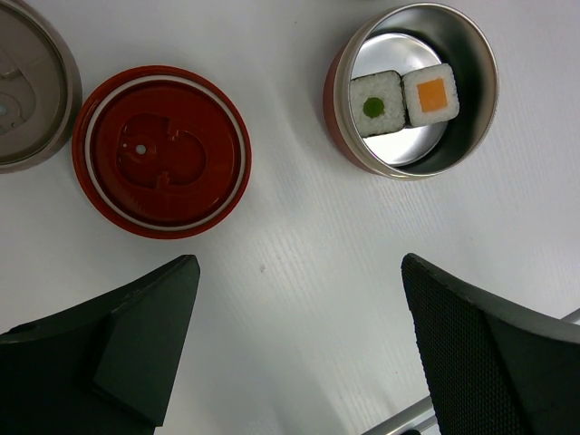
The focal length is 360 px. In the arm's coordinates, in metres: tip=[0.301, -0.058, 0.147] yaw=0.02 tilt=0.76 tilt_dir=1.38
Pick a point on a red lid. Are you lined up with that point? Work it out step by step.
Red lid: at (161, 154)
Spot straight below the gripper: (266, 220)
Gap right in the image ≈ -0.074 m
Gap up in the image ≈ 0.051 m
Image right, in the arm's axes = (cos(yaw), sin(yaw)) = (cos(0.02), sin(0.02)) = (1.000, 0.020)
Image up, in the arm's axes = (-sin(yaw), cos(yaw)) = (-0.020, 1.000)
Move = gap right × image right + gap up × image up = -0.074 × (1.000, 0.020) + 0.051 × (-0.020, 1.000) = (-0.075, 0.050) m
New position = tip + move = (0.301, -0.058) + (-0.075, 0.050) = (0.226, -0.008) m
Distance to move = √((-0.075)² + 0.050²) = 0.090 m
Lined up (within 0.02 m)? 0.090 ≥ 0.02, so no
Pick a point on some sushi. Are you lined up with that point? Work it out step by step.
Sushi: at (377, 104)
Spot straight below the gripper: (266, 220)
Gap right in the image ≈ 0.075 m
Gap up in the image ≈ 0.083 m
Image right, in the arm's axes = (cos(yaw), sin(yaw)) = (cos(0.02), sin(0.02)) = (1.000, 0.020)
Image up, in the arm's axes = (-sin(yaw), cos(yaw)) = (-0.020, 1.000)
Move = gap right × image right + gap up × image up = 0.075 × (1.000, 0.020) + 0.083 × (-0.020, 1.000) = (0.073, 0.085) m
New position = tip + move = (0.301, -0.058) + (0.073, 0.085) = (0.374, 0.027) m
Distance to move = √(0.073² + 0.085²) = 0.112 m
Lined up (within 0.02 m)? 0.112 ≥ 0.02, so no
